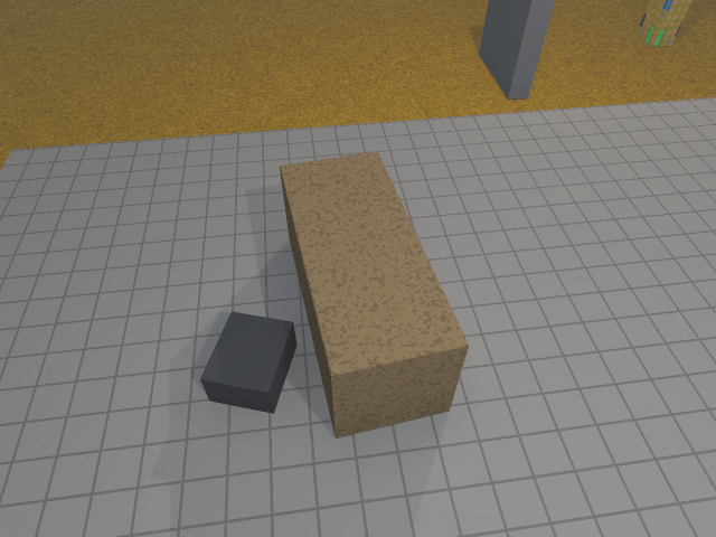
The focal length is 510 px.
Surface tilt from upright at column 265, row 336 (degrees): 90°
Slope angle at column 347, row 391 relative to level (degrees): 90°
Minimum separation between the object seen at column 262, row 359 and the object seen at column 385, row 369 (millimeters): 13 millimetres
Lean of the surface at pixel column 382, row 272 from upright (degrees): 90°
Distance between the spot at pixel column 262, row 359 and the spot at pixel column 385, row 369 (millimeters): 104 millimetres
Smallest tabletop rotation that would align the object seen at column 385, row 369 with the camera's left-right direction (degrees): 76°
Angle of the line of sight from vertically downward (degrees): 42°
